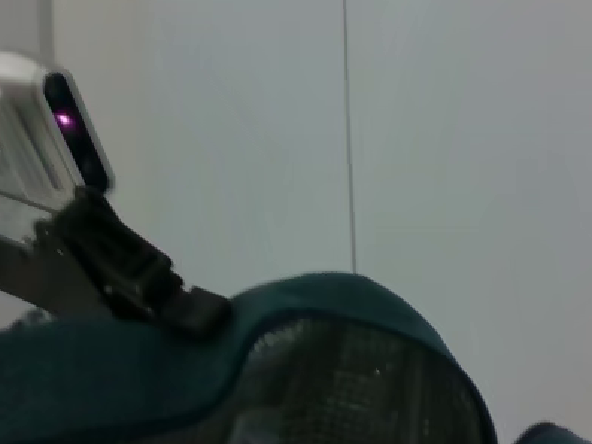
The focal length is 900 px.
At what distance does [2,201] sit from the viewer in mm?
441

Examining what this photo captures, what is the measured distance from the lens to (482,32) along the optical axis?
60.2 centimetres

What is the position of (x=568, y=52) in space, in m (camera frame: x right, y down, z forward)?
(0.163, -0.101, 0.546)

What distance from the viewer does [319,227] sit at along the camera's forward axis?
29.94 inches

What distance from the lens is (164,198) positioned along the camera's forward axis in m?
1.00

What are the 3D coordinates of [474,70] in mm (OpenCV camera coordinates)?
(120, -101, 608)

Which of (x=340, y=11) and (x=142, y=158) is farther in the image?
(x=142, y=158)

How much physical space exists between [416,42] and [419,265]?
162 millimetres

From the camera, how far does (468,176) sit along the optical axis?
61.7 cm

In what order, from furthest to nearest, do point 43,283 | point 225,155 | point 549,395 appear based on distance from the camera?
point 225,155 > point 549,395 > point 43,283

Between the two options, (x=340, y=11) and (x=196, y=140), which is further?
(x=196, y=140)

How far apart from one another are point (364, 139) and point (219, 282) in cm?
26.9

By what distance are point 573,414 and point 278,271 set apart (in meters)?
0.33

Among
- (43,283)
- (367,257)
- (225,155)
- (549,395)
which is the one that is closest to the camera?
(43,283)

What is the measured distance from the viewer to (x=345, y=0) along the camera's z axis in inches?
28.44

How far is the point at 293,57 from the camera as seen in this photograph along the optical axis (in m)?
0.78

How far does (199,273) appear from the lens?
0.94 m

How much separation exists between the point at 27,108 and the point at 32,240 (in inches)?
4.79

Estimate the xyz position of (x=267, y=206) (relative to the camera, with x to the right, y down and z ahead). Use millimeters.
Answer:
(-26, -14, 827)

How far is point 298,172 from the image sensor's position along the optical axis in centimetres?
78.4

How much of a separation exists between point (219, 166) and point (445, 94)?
1.050 feet

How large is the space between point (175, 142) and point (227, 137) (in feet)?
0.37
